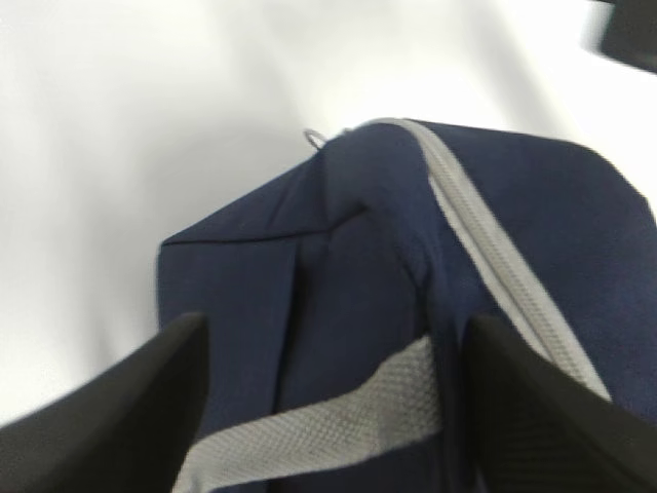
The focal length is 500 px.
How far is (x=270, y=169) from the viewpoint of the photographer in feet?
1.187

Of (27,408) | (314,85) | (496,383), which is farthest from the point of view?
(314,85)

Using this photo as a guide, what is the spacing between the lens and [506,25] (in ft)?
1.550

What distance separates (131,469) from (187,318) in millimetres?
40

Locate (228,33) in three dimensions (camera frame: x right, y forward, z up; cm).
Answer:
(-7.3, 37.2, 14.4)

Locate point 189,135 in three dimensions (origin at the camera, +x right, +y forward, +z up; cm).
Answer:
(-9.5, 34.6, 6.5)

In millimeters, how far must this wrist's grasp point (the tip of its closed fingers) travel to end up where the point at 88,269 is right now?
233

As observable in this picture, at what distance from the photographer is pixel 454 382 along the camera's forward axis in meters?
0.107

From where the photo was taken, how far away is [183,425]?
0.325 feet

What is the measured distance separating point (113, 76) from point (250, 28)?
0.354 ft

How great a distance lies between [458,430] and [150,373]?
0.203ft

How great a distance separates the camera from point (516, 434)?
8.8 centimetres

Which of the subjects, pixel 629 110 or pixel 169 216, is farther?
pixel 629 110

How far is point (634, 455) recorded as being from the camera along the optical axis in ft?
0.216

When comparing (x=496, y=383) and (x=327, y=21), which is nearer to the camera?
(x=496, y=383)

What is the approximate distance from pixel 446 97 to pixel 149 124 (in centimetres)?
24.2

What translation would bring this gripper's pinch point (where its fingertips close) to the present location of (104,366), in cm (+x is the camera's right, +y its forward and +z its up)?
(-13.3, 17.6, -4.8)

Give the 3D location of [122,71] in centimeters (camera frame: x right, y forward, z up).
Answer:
(-13.6, 33.6, 10.4)

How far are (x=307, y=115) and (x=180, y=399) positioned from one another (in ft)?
1.017

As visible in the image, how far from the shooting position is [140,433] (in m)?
0.077

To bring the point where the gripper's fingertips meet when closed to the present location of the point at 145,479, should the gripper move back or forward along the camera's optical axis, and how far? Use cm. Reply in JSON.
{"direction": "back", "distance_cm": 4.0}

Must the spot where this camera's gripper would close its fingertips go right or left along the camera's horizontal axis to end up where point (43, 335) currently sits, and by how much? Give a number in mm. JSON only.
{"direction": "left", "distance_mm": 162}

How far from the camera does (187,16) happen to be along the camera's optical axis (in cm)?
36.3

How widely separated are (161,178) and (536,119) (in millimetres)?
333

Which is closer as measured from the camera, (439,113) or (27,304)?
(27,304)

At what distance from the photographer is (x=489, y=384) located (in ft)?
0.325

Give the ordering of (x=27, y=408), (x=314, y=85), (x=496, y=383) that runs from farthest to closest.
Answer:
(x=314, y=85) → (x=27, y=408) → (x=496, y=383)
